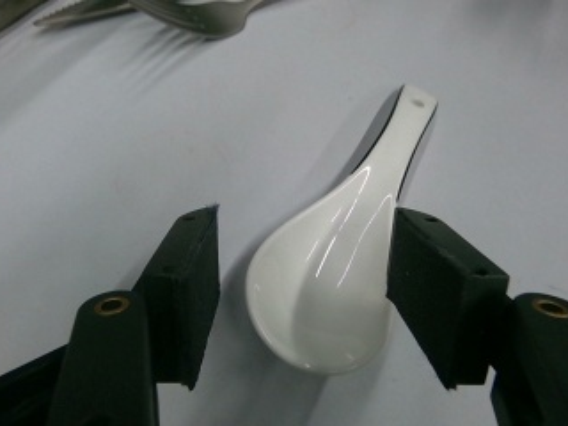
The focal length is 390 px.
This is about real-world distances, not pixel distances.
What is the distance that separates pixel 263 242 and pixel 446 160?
8.7 cm

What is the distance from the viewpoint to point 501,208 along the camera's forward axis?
0.511 ft

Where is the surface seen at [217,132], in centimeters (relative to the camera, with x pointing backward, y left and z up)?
(-14.8, 2.6, 3.1)

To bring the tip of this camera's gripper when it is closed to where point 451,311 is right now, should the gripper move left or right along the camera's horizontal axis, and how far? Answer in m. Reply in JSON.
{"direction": "right", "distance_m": 0.025}

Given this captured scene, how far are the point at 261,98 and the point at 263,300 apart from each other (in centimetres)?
9.1

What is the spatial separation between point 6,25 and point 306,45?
0.409ft

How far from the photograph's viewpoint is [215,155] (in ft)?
0.470

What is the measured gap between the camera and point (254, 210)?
0.446 ft

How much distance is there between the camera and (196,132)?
14.6 cm

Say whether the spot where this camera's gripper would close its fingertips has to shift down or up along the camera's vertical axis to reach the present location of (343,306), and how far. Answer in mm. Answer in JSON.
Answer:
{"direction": "down", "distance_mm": 18}

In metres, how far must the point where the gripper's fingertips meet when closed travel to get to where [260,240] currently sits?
0.022

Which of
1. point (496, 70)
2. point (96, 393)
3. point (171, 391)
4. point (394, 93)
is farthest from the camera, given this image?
point (496, 70)

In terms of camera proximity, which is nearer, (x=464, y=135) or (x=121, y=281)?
(x=121, y=281)

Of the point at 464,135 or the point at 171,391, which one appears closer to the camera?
the point at 171,391

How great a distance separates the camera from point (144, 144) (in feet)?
0.459

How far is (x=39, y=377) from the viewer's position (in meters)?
0.059

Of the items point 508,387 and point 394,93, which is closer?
point 508,387

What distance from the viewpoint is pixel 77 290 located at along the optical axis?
0.113 meters

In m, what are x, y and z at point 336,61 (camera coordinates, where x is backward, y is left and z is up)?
(-0.177, -0.024, 0.070)

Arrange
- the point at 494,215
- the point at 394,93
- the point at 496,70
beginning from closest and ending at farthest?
the point at 494,215 → the point at 394,93 → the point at 496,70

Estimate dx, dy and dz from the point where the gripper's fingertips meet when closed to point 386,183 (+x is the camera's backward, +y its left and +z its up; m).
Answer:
(-0.023, -0.030, 0.018)

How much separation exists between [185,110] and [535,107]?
0.164 m

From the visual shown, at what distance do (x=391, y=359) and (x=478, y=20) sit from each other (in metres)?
0.191

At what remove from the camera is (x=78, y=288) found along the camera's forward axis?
11.3cm

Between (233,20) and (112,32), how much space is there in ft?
0.175

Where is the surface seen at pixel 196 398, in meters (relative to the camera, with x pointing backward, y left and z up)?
(-0.106, 0.025, -0.052)

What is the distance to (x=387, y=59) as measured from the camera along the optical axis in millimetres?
185
